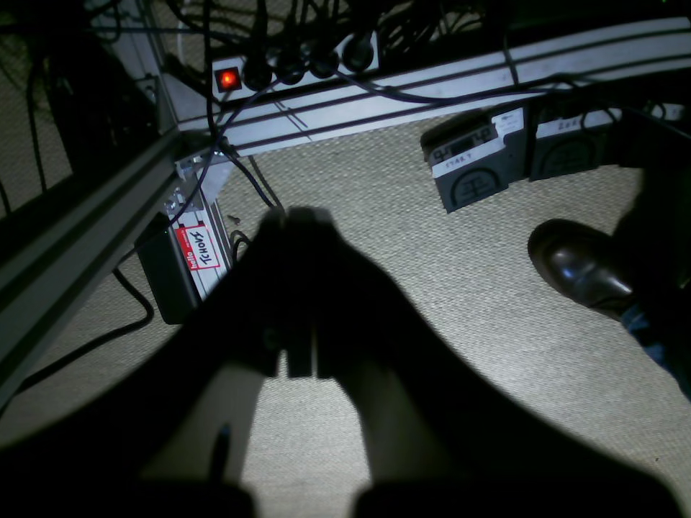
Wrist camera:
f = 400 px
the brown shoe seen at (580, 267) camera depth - 629 mm
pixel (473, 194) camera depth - 589 mm
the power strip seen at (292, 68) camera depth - 469 mm
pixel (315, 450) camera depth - 950 mm
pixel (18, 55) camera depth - 542 mm
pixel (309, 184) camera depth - 595 mm
